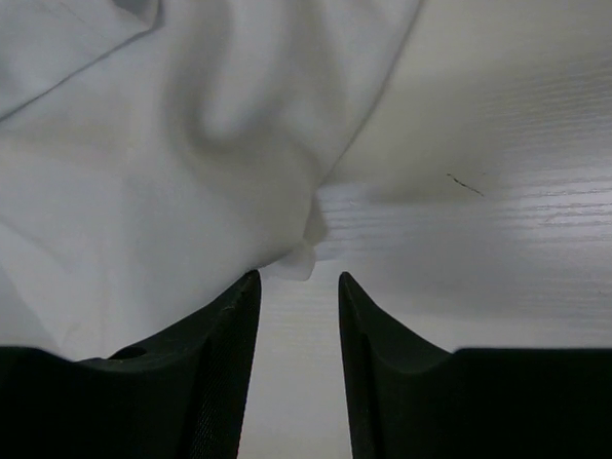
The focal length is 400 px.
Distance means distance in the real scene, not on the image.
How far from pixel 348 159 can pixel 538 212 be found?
79 millimetres

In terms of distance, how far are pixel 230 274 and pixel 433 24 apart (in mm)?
117

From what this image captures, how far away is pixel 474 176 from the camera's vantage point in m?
0.16

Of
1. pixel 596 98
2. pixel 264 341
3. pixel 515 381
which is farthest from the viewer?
pixel 264 341

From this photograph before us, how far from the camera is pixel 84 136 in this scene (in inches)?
6.87

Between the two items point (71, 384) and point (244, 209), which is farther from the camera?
point (244, 209)

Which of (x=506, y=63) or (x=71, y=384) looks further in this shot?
(x=506, y=63)

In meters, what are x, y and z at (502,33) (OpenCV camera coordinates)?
(0.067, -0.067, 0.134)

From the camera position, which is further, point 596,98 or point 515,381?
point 596,98

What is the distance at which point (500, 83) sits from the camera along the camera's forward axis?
0.464ft

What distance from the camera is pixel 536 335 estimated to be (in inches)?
7.25

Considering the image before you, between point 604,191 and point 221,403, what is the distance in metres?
0.15

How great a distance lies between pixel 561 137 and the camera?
5.69 inches

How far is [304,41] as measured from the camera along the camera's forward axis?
14.1cm

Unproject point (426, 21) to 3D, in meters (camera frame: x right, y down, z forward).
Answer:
(0.042, -0.073, 0.138)

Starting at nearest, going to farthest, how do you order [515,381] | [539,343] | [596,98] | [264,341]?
[515,381], [596,98], [539,343], [264,341]

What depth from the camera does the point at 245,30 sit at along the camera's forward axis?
0.462 feet

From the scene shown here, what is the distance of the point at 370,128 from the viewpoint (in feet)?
0.53

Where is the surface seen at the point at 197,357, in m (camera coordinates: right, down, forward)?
(-0.020, 0.024, 0.076)

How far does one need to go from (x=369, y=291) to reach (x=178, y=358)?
13.3cm

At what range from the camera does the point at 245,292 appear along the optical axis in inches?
4.95

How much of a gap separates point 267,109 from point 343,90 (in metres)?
0.03

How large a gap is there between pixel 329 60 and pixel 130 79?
7.8 centimetres
